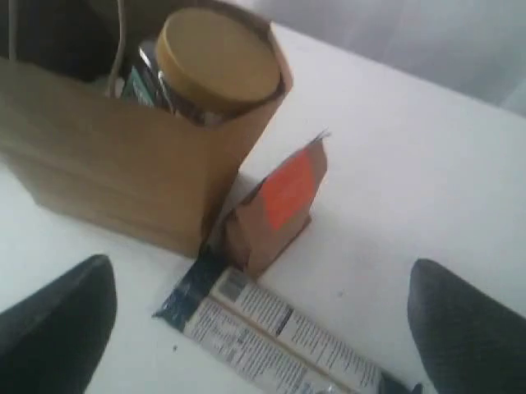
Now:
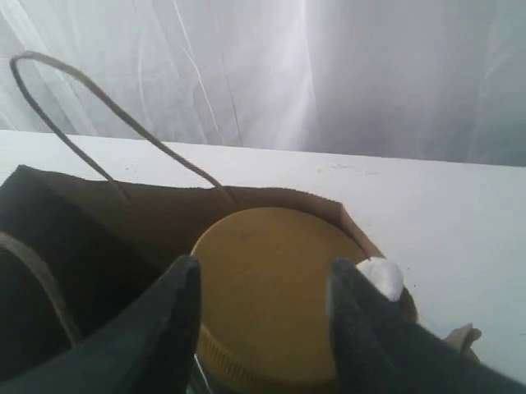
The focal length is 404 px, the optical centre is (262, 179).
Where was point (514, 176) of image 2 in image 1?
[406, 79]
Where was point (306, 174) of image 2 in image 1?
hidden
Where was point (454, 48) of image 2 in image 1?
out of view
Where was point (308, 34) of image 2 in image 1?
out of view
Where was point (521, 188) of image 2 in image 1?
[407, 89]
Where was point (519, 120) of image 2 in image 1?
[427, 37]
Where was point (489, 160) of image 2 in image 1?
[396, 66]
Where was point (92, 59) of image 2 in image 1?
out of view
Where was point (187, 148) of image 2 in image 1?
out of view
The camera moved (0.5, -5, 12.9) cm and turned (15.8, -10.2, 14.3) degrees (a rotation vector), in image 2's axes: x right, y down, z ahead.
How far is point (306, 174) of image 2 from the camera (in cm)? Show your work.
Match in image 1: hidden, so can't triangulate
Estimated depth ≈ 62.2 cm
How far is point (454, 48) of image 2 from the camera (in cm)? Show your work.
Match in image 1: out of view, so can't triangulate
Estimated depth ≈ 54.8 cm
